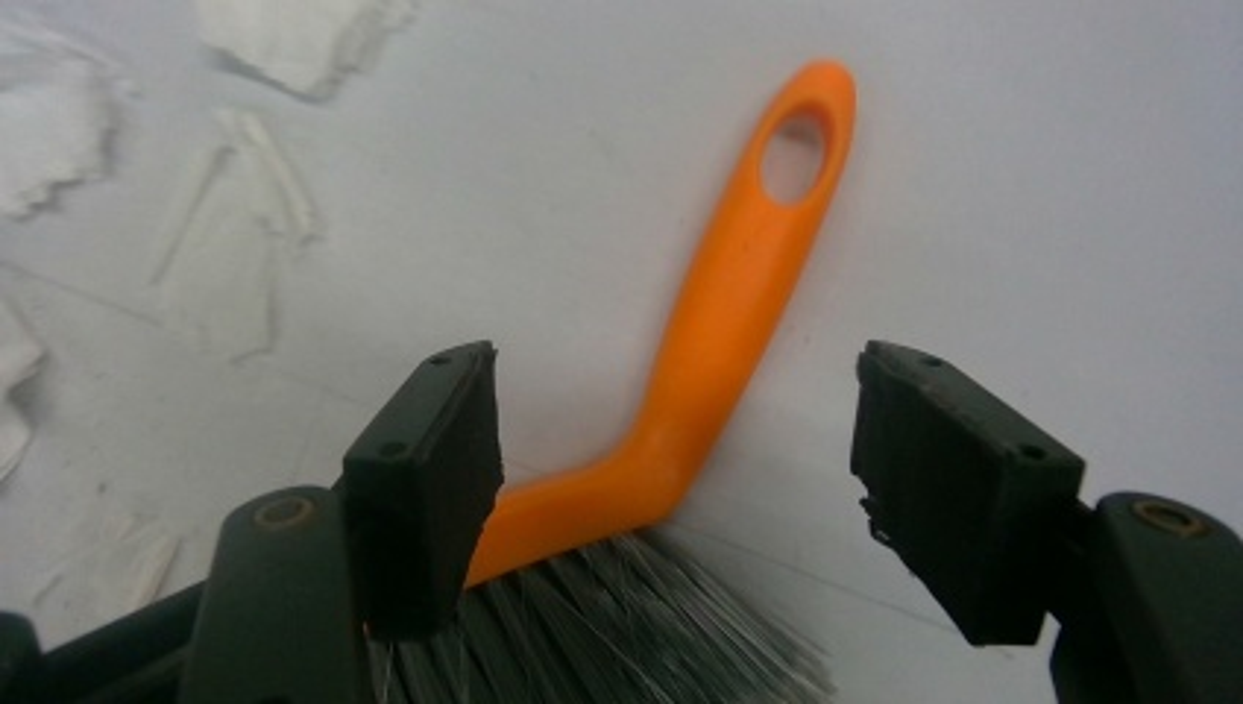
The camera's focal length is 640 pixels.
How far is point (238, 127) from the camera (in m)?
0.17
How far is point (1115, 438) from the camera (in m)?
0.15
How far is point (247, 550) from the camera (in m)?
0.06
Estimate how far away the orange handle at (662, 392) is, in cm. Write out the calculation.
Actual size ≈ 12.4 cm
Edges: (551, 555), (852, 118)
Apparent size = √((852 − 551)² + (555 − 118)²) = 531 px
Depth = focal length × actual size ÷ apparent size = 640 × 12.4 ÷ 531 = 14.9 cm
